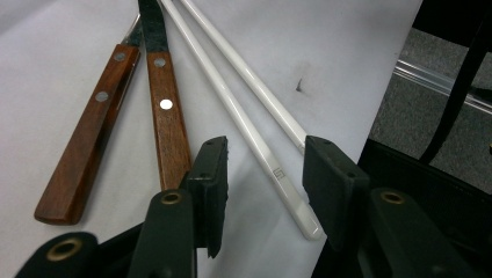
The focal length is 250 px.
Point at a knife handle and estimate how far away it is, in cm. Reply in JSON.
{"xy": [65, 195], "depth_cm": 10.7}
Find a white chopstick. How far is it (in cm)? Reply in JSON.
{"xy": [303, 214], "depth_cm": 11.2}
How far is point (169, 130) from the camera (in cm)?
12.1
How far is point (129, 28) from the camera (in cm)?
16.0
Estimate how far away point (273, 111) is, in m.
0.138
